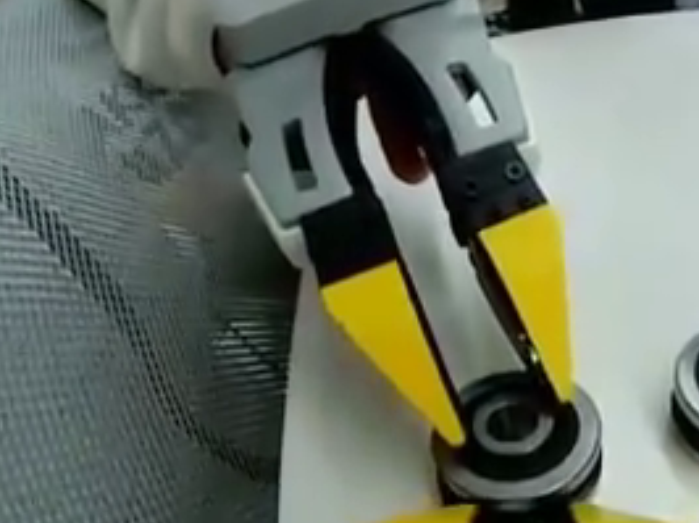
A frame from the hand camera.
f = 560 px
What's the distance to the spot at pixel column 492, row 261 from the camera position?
132 mm
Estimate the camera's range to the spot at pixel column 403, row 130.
186 mm
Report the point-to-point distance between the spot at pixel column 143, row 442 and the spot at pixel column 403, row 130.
136 mm
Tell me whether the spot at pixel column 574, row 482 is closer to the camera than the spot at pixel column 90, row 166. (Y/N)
Y
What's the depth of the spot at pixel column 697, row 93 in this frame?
313 mm
